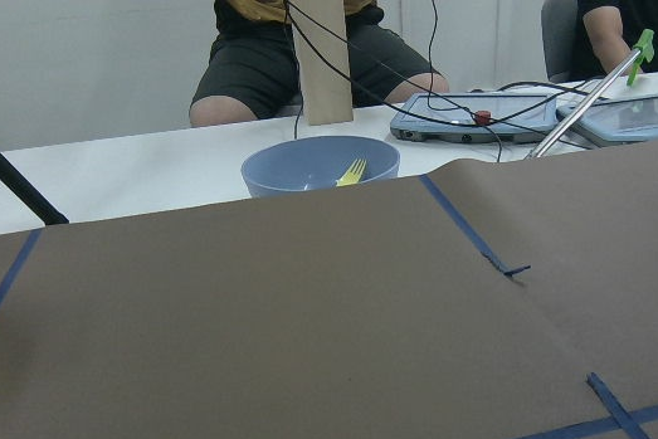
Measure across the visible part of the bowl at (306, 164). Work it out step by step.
Real size ≈ 19.8 cm
Opposite edges: (241, 173), (397, 151)
Apparent size = sqrt((397 - 241)^2 + (173 - 151)^2) = 158 px
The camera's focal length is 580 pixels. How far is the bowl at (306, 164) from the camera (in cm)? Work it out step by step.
Distance = focal length * real size / apparent size = 580 * 19.8 / 158 = 72.7 cm
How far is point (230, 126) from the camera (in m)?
1.203
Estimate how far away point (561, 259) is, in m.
0.485
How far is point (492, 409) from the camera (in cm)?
34.4
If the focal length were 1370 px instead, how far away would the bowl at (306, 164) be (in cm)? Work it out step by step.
Distance = focal length * real size / apparent size = 1370 * 19.8 / 158 = 171.7 cm
